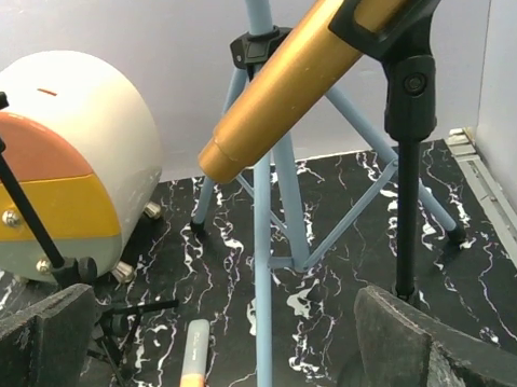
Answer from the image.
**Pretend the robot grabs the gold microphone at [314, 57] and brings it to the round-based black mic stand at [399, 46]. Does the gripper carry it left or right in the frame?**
right

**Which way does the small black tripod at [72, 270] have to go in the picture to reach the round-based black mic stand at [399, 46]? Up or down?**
up

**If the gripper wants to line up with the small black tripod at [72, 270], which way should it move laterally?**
left

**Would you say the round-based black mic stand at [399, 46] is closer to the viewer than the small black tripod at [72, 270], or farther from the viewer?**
closer

